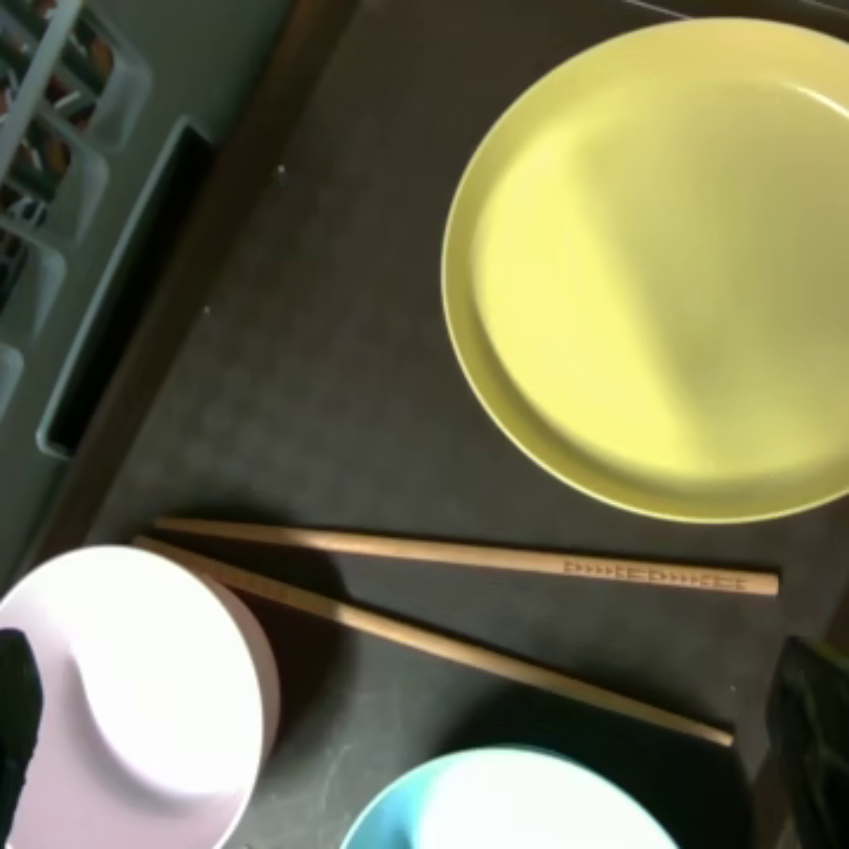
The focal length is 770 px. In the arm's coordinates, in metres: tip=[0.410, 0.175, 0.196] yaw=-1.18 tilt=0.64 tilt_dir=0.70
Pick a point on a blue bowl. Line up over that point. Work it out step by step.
Blue bowl: pixel (512, 798)
Where the gripper would land: (514, 605)
Gap right in the picture ≈ -0.001 m
Gap up in the picture ≈ -0.066 m
Picture right, in the arm's axes = (cos(yaw), sin(yaw)) = (cos(-1.18), sin(-1.18)) = (0.381, -0.925)
Picture up, in the arm's axes = (-sin(yaw), cos(yaw)) = (0.925, 0.381)
Move = gap right · picture right + gap up · picture up = -0.001 · (0.381, -0.925) + (-0.066) · (0.925, 0.381) = (-0.061, -0.024) m
Goal = tip + move = (0.410, 0.175) + (-0.061, -0.024) = (0.349, 0.151) m
Length of the move = √((-0.061)² + (-0.024)²) = 0.066 m
Lined up before the move (within 0.02 m)? 0.066 ≥ 0.02, so no
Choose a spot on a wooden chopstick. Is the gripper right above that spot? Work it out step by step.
Wooden chopstick: pixel (482, 656)
Where the gripper would land: (514, 605)
Gap right in the picture ≈ -0.012 m
Gap up in the picture ≈ -0.019 m
Picture right, in the arm's axes = (cos(yaw), sin(yaw)) = (cos(-1.18), sin(-1.18)) = (0.381, -0.925)
Picture up, in the arm's axes = (-sin(yaw), cos(yaw)) = (0.925, 0.381)
Move = gap right · picture right + gap up · picture up = -0.012 · (0.381, -0.925) + (-0.019) · (0.925, 0.381) = (-0.022, 0.004) m
Goal = tip + move = (0.410, 0.175) + (-0.022, 0.004) = (0.388, 0.179) m
Length of the move = √((-0.022)² + 0.004²) = 0.022 m
Lined up (within 0.02 m)? 0.022 ≥ 0.02, so no
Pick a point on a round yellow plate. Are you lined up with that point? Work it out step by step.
Round yellow plate: pixel (722, 237)
Where the gripper would land: (514, 605)
Gap right in the picture ≈ 0.081 m
Gap up in the picture ≈ 0.138 m
Picture right, in the arm's axes = (cos(yaw), sin(yaw)) = (cos(-1.18), sin(-1.18)) = (0.381, -0.925)
Picture up, in the arm's axes = (-sin(yaw), cos(yaw)) = (0.925, 0.381)
Move = gap right · picture right + gap up · picture up = 0.081 · (0.381, -0.925) + 0.138 · (0.925, 0.381) = (0.159, -0.022) m
Goal = tip + move = (0.410, 0.175) + (0.159, -0.022) = (0.569, 0.153) m
Length of the move = √(0.159² + (-0.022)²) = 0.161 m
Lined up (within 0.02 m)? 0.161 ≥ 0.02, so no
